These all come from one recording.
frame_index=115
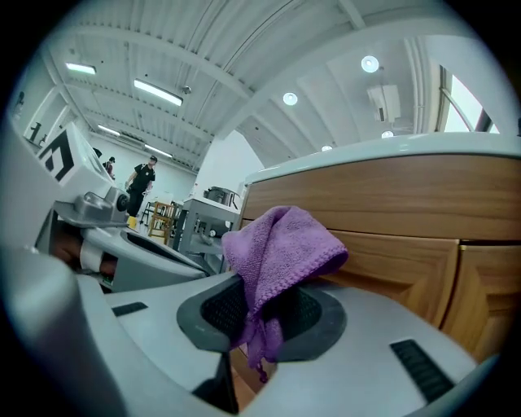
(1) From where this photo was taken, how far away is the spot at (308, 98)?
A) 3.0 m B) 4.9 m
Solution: A) 3.0 m
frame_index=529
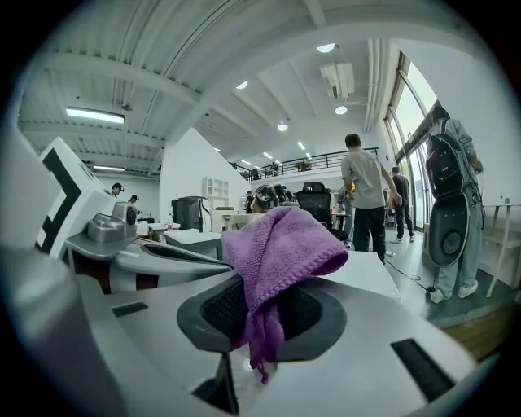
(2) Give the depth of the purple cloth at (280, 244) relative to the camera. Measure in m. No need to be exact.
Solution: 0.1 m
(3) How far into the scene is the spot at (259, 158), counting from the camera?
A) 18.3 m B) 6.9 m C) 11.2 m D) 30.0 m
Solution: B) 6.9 m
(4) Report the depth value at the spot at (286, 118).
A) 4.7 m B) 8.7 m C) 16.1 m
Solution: A) 4.7 m
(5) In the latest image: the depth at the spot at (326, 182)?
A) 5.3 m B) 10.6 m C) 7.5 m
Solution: A) 5.3 m
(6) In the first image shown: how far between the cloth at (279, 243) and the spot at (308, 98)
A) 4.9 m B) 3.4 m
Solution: A) 4.9 m
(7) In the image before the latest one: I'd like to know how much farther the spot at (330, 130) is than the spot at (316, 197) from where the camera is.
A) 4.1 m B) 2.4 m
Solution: A) 4.1 m
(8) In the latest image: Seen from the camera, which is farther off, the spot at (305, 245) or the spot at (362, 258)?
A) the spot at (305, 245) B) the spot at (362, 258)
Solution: B) the spot at (362, 258)
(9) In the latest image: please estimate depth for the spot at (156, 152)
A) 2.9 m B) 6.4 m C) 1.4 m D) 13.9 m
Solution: A) 2.9 m
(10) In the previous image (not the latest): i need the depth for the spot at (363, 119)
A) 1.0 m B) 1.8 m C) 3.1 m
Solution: C) 3.1 m
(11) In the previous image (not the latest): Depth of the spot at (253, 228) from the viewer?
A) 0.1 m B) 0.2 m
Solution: A) 0.1 m
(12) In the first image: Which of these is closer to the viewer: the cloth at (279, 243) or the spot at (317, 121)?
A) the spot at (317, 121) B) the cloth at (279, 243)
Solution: B) the cloth at (279, 243)
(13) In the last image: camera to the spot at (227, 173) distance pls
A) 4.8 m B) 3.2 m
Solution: A) 4.8 m
